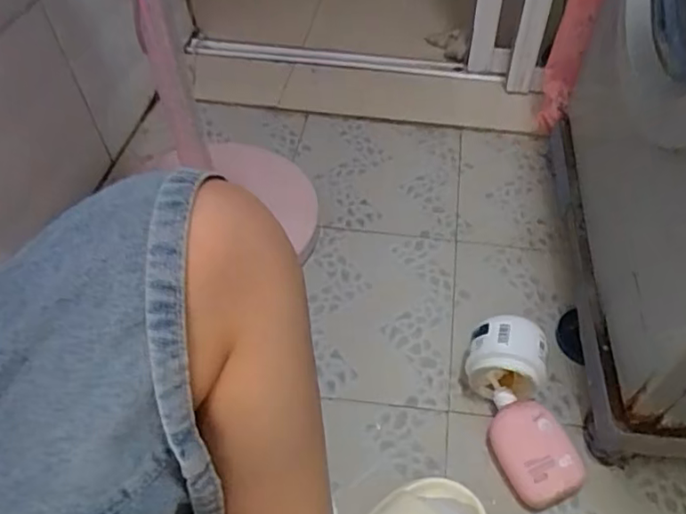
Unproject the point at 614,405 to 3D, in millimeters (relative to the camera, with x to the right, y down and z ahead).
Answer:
(318, 175, 633)

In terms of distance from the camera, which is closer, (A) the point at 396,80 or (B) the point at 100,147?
(B) the point at 100,147

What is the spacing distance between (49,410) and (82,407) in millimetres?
17

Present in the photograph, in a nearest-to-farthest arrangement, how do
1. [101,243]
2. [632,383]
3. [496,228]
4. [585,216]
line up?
[101,243] → [632,383] → [585,216] → [496,228]

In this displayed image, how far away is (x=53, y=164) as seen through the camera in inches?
43.43

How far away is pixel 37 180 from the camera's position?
1.117m

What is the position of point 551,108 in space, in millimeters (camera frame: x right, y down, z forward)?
(391, -277, 1036)

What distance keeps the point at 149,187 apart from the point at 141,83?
2.739 feet

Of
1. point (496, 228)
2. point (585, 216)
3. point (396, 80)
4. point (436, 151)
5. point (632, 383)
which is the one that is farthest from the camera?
point (396, 80)

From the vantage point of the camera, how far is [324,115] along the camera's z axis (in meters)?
1.126

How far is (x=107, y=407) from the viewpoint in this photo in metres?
0.308

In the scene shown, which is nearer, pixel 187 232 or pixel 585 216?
pixel 187 232

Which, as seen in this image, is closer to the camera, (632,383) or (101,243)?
(101,243)

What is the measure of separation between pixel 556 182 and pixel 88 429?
85.7 cm

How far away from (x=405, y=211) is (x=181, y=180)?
682mm

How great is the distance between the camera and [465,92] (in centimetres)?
115.7

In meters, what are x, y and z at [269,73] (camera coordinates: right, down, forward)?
(-0.151, -0.388, 1.243)

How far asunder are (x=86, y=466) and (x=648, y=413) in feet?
1.821

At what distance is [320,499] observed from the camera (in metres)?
0.428

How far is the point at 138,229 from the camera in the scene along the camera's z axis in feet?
0.999

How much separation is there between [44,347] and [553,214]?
0.794 meters

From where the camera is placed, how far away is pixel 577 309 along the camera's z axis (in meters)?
0.801

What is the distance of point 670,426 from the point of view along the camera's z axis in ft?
1.977
